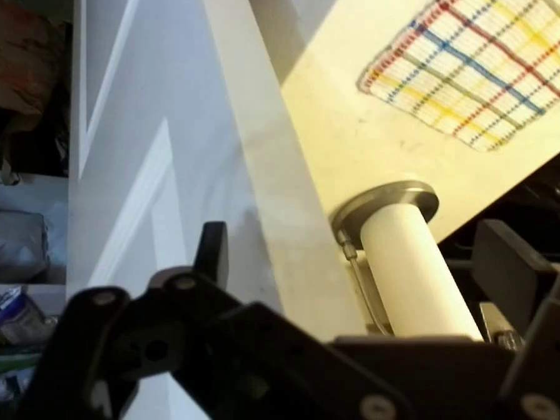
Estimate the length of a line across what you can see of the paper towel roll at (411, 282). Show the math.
True span ≈ 10.2 cm
Edges: (381, 298), (446, 266)
Apparent span = √((446 - 381)² + (298 - 266)²) = 72 px
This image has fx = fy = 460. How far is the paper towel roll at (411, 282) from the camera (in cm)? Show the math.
Distance from the camera = focal length · true span / apparent span = 460 · 10.2 / 72 = 65.2 cm
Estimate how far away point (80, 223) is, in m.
0.612
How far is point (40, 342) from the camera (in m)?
0.929
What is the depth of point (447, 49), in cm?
48.8
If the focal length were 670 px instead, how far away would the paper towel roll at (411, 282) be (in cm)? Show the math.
Distance from the camera = focal length · true span / apparent span = 670 · 10.2 / 72 = 94.9 cm
